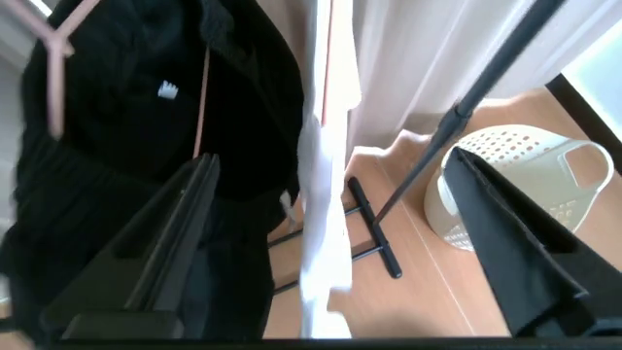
**What depth would a depth sensor at the camera report for the spot at pixel (464, 266)? No need to be exact. Don't use digits.**
One hundred twelve centimetres.

**If you stretched a string from the spot at pixel (463, 308) straight to the spot at pixel (411, 144), how long would it be? No need to be exact. Don't use digits.**
Sixty-four centimetres.

**camera to the spot at pixel (411, 144) distance pls
No need to be exact. Don't use digits.**
One hundred thirty-one centimetres.

**Estimate depth: the spot at pixel (362, 250). No need to be exact. Don't use digits.**
One hundred seventeen centimetres.

